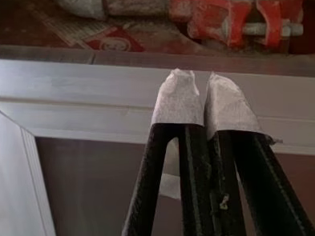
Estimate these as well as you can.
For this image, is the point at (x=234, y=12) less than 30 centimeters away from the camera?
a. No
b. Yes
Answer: a
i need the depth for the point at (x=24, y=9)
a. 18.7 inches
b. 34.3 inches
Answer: a
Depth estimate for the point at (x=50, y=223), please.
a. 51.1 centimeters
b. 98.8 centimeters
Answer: a
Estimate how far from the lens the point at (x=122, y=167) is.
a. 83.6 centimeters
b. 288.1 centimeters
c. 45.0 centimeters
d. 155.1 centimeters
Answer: c
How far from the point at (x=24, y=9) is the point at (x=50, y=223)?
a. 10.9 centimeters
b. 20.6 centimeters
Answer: b
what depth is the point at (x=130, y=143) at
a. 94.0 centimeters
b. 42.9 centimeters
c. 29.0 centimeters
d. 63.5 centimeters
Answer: b
